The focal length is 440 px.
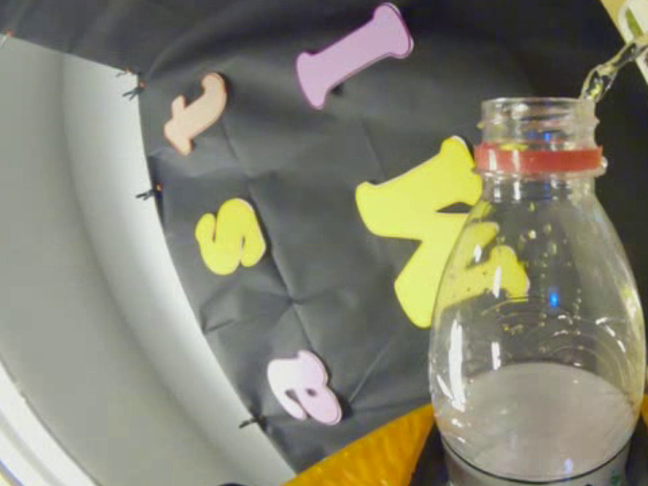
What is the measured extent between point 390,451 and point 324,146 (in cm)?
96.4

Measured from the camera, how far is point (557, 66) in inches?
26.19

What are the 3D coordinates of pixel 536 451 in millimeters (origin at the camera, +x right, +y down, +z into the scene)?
(44, 58, 85)

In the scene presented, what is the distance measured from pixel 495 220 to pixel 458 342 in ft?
0.111

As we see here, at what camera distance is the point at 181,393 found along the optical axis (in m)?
2.087

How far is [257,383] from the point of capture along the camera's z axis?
135.6cm

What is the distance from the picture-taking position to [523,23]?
27.18 inches

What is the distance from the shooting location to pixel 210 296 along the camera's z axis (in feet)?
4.591

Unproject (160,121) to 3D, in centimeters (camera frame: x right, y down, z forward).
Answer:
(-61.4, -44.3, 142.2)

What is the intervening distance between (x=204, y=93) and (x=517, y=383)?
1.362 m

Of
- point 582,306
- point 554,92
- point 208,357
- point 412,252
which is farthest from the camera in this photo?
point 208,357

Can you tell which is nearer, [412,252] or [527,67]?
[527,67]

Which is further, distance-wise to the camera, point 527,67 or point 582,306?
point 527,67

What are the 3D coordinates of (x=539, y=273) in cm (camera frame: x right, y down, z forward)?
(4.5, 0.8, 8.5)

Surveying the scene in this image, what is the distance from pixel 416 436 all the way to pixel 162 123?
1529 mm

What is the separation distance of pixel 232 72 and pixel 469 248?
1.234m

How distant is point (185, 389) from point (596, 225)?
227.1cm

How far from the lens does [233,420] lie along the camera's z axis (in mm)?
1862

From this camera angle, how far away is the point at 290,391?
126.7cm

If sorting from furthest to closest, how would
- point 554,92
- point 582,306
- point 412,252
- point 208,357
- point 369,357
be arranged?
point 208,357 > point 369,357 > point 412,252 > point 554,92 > point 582,306

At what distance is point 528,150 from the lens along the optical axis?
0.084m

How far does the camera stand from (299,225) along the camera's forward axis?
3.612 feet

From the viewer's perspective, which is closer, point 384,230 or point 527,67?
point 527,67
